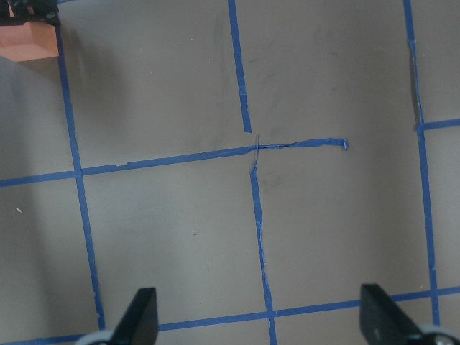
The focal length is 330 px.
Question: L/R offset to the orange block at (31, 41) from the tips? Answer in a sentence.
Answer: I need to move sideways to line up with the orange block at (31, 41), and the move is 25.6 centimeters left.

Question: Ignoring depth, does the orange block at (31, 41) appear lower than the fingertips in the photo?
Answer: No.

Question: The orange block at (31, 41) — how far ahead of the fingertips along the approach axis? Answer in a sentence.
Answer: Only counting the approach direction, the orange block at (31, 41) is forward of the fingertip plane by 25.8 centimeters.

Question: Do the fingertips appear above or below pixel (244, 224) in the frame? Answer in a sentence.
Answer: The fingertips appear below pixel (244, 224) in the frame.

